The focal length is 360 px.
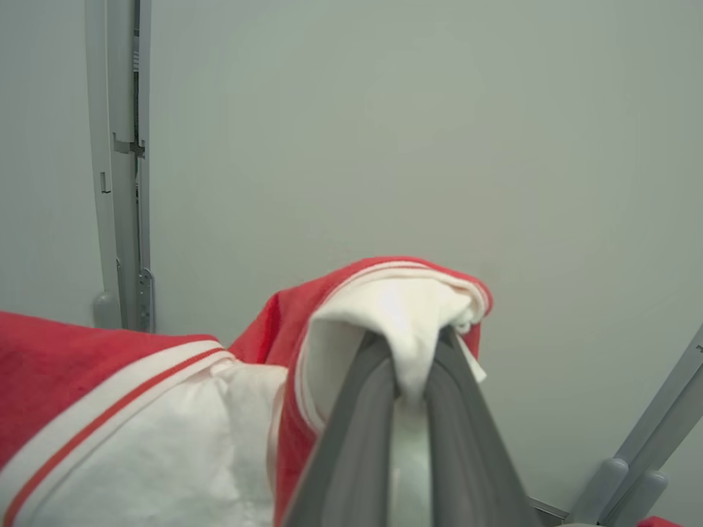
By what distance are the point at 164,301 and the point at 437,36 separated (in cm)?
74.3

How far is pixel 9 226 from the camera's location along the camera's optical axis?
52.6 cm

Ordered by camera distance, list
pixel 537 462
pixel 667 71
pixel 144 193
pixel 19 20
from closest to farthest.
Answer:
pixel 667 71 < pixel 19 20 < pixel 537 462 < pixel 144 193

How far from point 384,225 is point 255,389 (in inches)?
17.74

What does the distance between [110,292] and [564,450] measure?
0.855 metres

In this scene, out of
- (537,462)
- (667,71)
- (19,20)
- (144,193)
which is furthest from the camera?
(144,193)

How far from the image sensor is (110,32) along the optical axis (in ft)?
1.870

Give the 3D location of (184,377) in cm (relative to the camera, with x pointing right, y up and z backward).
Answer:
(-7.0, -4.8, -16.0)

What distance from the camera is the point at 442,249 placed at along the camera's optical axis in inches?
21.86

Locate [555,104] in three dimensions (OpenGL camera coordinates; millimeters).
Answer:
(264, 207, -431)

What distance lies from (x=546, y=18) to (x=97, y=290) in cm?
81.8

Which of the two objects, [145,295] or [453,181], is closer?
[453,181]

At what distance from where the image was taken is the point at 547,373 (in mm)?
546

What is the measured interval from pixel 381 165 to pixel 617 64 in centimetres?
33.2

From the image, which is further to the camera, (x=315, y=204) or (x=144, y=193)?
(x=144, y=193)

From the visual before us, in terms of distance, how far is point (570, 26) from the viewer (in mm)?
396

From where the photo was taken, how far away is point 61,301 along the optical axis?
2.066ft

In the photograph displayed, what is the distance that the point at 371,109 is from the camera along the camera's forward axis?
526 mm

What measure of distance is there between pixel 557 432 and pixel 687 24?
609 mm

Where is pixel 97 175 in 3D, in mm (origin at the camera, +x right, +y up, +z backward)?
(-401, 141, -611)

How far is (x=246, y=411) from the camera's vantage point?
0.505ft

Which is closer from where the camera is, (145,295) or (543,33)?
(543,33)

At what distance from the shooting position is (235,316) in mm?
765
